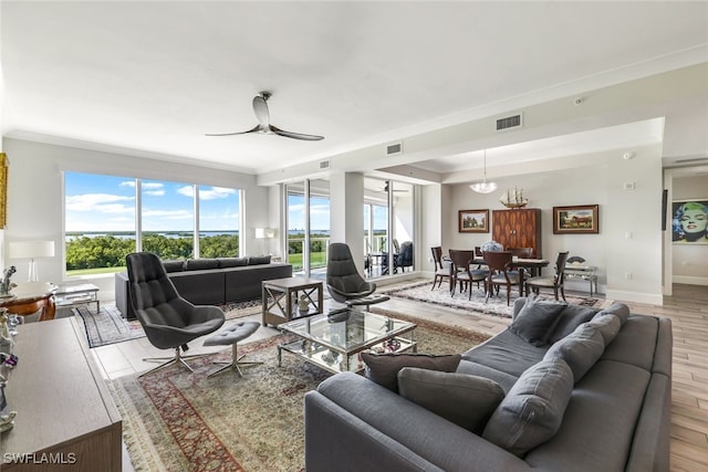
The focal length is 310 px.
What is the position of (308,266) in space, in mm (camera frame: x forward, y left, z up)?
(7469, 1114, -752)

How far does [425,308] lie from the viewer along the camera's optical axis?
4914mm

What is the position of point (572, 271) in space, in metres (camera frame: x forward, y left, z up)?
(5.90, -4.19, -0.68)

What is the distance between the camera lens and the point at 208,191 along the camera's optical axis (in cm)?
731

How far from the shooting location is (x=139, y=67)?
291 cm

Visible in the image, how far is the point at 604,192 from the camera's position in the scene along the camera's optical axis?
6.06 m

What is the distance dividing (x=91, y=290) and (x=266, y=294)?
117 inches

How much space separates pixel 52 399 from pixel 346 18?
2730 millimetres

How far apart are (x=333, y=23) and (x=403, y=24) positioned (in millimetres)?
525

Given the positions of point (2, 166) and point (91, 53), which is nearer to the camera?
point (91, 53)

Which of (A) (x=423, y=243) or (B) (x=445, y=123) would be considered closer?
(B) (x=445, y=123)

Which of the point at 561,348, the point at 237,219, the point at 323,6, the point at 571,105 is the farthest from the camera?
the point at 237,219

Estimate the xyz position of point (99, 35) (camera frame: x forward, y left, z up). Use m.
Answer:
(2.43, 2.01, 1.58)

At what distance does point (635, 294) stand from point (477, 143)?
3.99 metres

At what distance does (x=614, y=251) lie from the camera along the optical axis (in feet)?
18.0

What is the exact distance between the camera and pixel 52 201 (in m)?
5.28

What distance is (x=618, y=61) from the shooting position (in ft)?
9.14

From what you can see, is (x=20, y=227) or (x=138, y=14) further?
(x=20, y=227)

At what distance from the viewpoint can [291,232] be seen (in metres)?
8.03

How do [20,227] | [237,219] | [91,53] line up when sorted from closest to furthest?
[91,53]
[20,227]
[237,219]

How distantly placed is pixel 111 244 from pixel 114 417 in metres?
6.22

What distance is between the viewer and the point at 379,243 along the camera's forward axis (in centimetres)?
795

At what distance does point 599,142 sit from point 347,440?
21.5 feet
